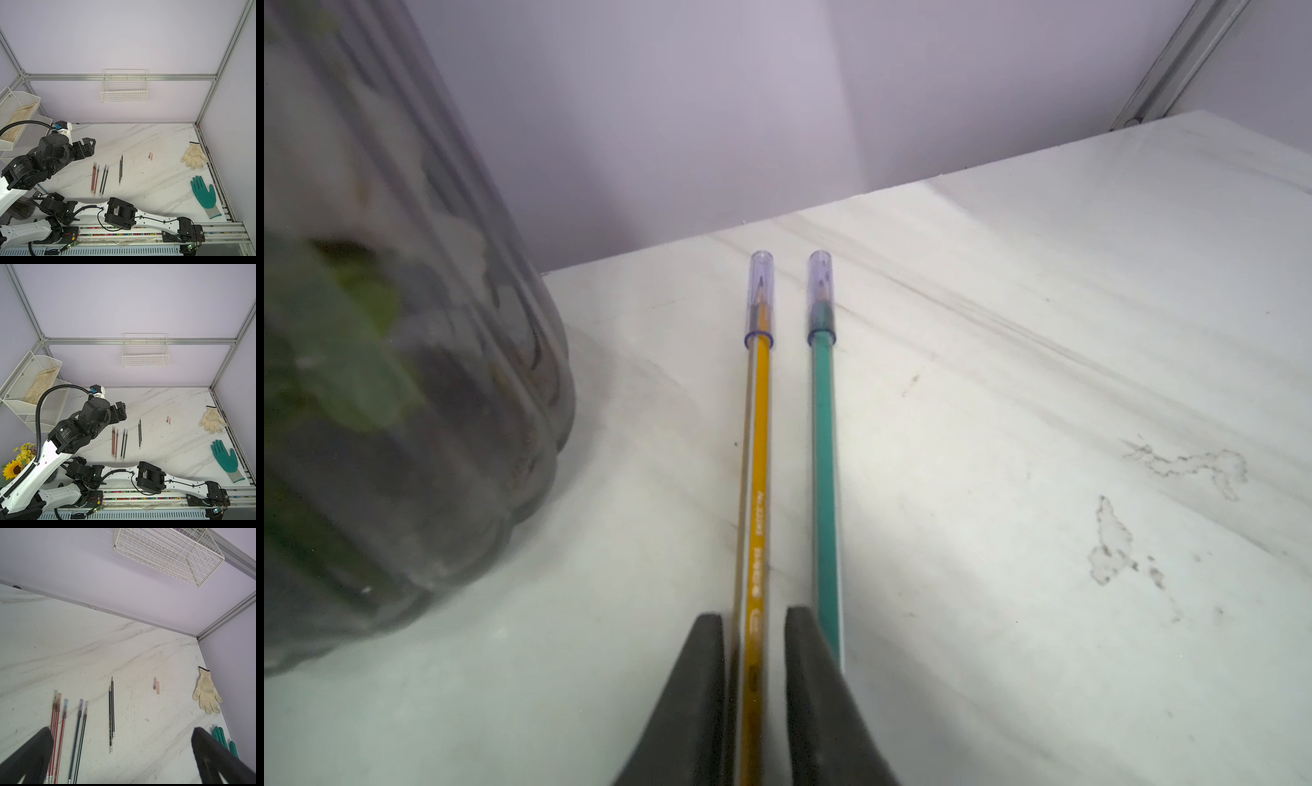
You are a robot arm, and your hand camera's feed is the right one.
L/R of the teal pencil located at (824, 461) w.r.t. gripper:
right
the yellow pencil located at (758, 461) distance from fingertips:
5 cm
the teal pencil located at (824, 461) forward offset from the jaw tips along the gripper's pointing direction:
5 cm
